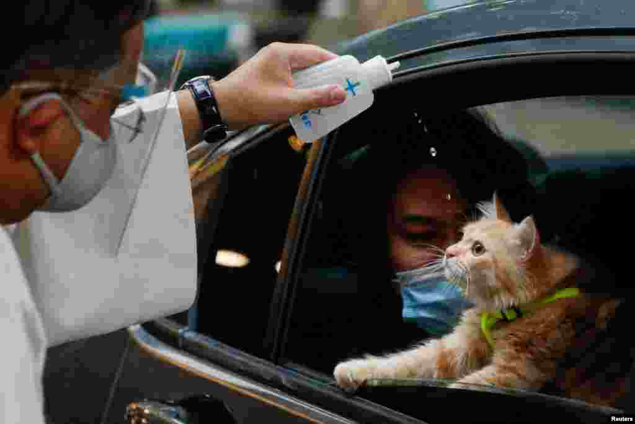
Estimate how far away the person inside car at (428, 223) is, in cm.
364.3
